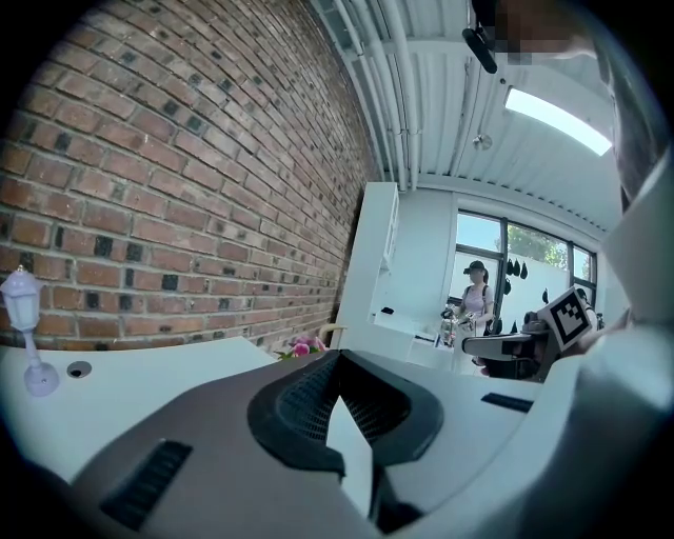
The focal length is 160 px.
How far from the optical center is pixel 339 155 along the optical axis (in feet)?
3.014

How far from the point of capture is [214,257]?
402 millimetres

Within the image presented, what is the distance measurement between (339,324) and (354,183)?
3.817ft

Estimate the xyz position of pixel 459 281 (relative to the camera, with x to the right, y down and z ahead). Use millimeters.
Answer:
(1826, 165, 2024)

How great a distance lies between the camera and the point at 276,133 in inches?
18.64

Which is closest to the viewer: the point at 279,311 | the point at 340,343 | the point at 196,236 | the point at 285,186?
the point at 196,236

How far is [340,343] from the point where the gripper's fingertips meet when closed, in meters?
1.212

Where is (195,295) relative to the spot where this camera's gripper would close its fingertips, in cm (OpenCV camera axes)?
(-41.2, 1.7, 25.3)

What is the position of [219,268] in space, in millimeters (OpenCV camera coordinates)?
(-361, -5, 425)

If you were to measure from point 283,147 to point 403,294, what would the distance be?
6.787ft

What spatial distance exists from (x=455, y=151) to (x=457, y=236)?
128.6 cm

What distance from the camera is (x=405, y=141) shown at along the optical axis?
1378 mm

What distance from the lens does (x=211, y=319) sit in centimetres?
41.4

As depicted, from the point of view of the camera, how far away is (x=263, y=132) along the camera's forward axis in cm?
42.7

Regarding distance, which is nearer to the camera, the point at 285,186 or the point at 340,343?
the point at 285,186

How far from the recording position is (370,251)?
4.027ft

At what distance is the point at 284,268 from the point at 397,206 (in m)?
1.332

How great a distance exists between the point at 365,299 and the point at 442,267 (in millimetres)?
1492

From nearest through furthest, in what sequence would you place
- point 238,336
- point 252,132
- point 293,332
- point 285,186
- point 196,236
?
point 196,236 → point 252,132 → point 238,336 → point 285,186 → point 293,332

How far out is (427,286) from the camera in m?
1.990

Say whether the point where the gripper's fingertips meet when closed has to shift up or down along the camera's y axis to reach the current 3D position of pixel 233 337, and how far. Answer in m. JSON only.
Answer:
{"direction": "down", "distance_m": 0.192}

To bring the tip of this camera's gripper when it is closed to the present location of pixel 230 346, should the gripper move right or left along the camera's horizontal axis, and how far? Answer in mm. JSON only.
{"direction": "left", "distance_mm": 342}

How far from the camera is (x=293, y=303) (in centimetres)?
80.4

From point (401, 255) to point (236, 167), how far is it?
213.8 centimetres

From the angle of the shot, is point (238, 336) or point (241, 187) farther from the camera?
point (238, 336)

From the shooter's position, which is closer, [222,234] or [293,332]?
[222,234]

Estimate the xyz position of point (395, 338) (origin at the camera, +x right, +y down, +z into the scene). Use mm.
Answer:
(418, 488, 1051)
